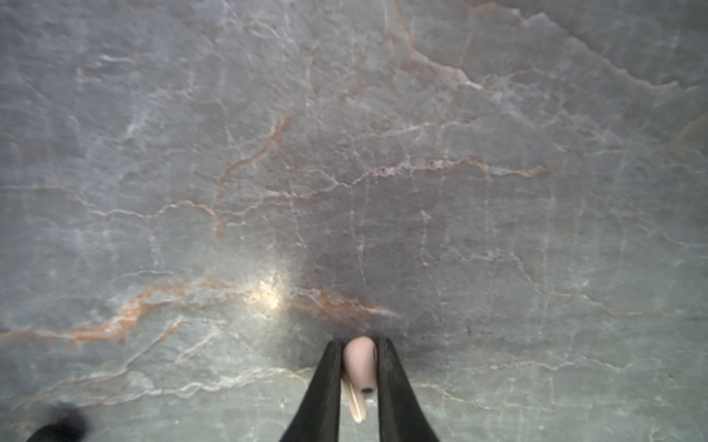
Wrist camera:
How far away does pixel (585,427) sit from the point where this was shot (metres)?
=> 0.106 m.
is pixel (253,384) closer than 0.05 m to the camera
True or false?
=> False.
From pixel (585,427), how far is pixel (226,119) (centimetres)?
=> 18.2 cm.
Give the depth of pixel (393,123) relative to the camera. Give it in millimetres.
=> 80 mm.
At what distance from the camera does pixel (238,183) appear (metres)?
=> 0.083 m.
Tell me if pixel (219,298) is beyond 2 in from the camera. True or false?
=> True.
